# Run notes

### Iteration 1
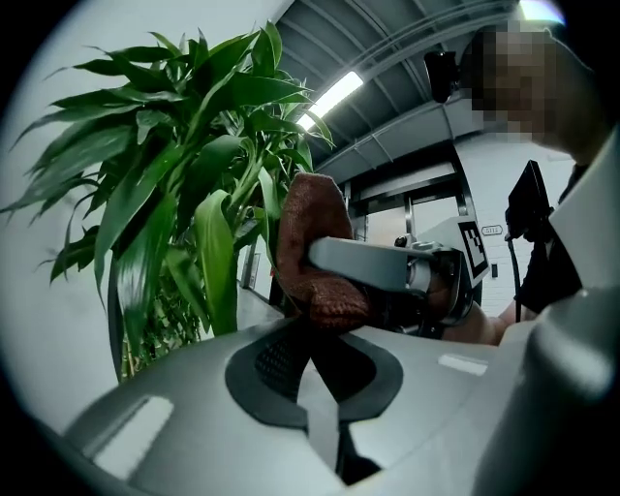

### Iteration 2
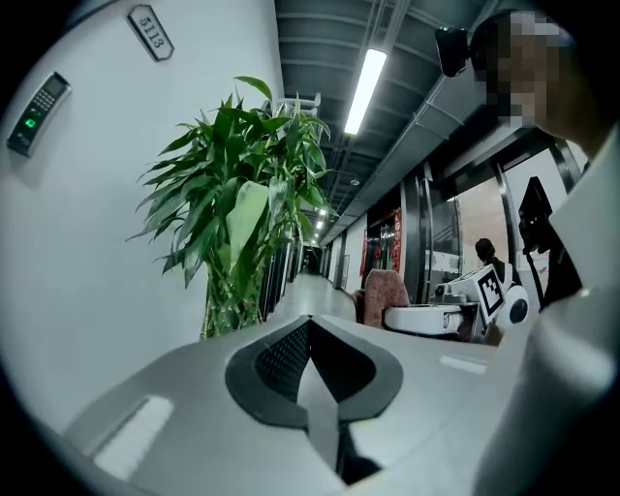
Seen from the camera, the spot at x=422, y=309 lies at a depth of 0.137 meters.
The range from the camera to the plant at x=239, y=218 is 0.212 meters.
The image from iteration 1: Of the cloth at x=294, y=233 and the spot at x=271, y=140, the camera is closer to the cloth at x=294, y=233.
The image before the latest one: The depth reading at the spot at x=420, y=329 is 0.100 meters.
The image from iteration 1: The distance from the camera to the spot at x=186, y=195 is 0.135 meters.
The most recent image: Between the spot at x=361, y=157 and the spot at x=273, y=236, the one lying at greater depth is the spot at x=361, y=157.
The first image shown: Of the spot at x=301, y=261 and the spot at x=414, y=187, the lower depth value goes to the spot at x=301, y=261.
